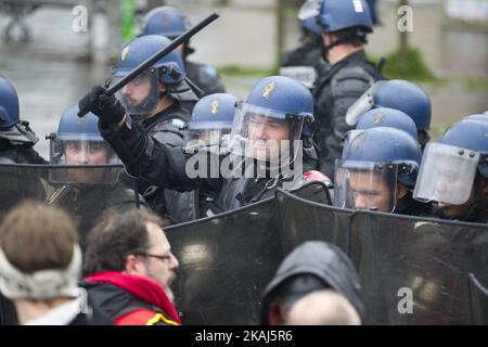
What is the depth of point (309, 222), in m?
10.180
